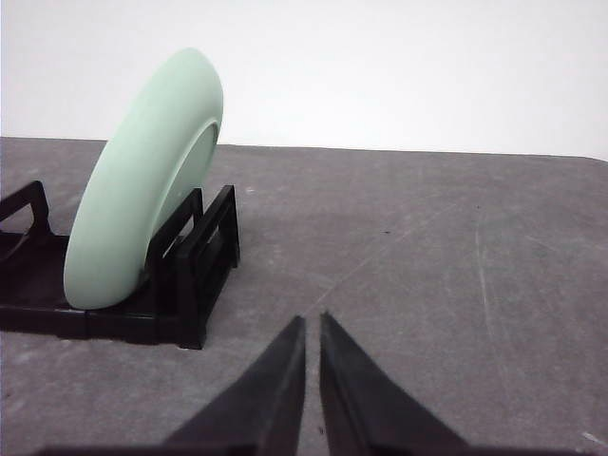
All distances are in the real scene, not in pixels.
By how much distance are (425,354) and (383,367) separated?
0.111ft

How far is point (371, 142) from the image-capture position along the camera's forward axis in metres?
0.709

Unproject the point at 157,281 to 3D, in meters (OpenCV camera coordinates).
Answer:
(-0.105, 0.037, 0.291)

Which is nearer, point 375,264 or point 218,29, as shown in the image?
point 375,264

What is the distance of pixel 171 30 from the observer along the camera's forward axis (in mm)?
649

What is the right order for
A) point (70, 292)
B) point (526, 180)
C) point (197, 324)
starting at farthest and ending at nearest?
1. point (526, 180)
2. point (197, 324)
3. point (70, 292)

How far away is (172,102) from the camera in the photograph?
0.242 meters

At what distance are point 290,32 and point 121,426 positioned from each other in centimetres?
56.7

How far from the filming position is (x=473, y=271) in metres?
0.398

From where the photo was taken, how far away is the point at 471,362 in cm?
29.8

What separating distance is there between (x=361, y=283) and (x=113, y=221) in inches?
8.48

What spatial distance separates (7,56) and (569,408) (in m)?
0.855

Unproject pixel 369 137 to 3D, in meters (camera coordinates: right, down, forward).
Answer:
(0.093, -0.147, 0.705)

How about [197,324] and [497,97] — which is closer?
[197,324]

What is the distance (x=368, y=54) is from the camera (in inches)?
25.52

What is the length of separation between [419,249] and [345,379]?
35.8 centimetres

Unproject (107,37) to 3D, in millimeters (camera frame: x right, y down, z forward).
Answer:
(-312, -289, 659)

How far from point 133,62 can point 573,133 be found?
0.700 meters

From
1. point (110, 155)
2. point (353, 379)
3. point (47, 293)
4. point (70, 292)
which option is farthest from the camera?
point (47, 293)

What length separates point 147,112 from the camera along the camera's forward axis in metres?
0.230

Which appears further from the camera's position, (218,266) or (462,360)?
(218,266)

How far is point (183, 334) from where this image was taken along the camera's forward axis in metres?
0.300

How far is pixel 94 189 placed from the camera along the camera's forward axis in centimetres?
22.0
